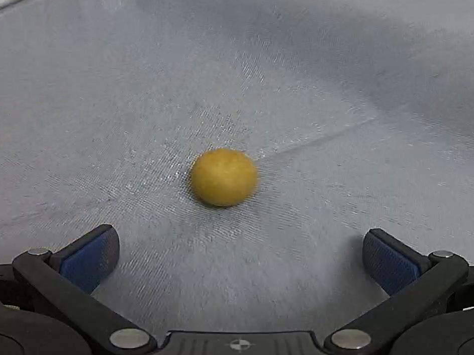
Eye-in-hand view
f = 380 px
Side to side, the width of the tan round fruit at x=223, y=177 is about 28 millimeters.
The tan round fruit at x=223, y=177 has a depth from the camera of 153 millimeters.
